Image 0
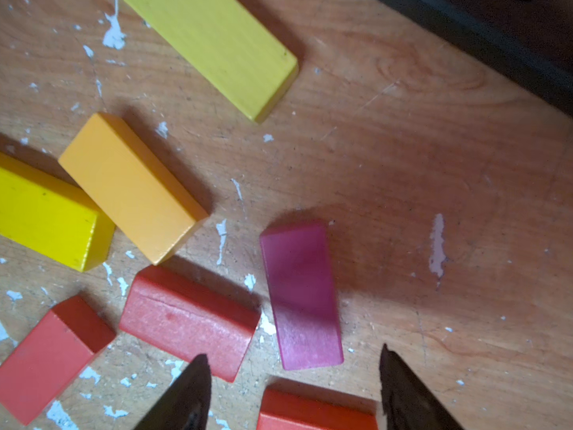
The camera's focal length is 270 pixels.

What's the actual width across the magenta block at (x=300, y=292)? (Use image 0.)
2.9 centimetres
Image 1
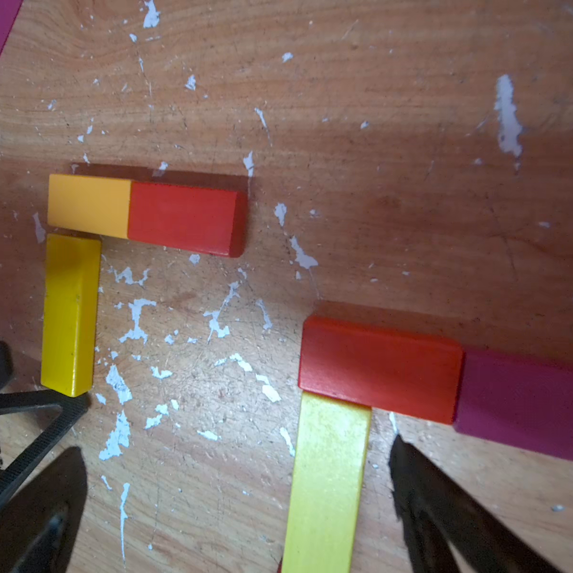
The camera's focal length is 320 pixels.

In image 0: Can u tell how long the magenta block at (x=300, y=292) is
6.2 centimetres
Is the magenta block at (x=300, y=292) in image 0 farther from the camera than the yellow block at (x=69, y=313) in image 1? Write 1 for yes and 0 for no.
0
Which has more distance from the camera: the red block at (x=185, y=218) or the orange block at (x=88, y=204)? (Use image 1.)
the orange block
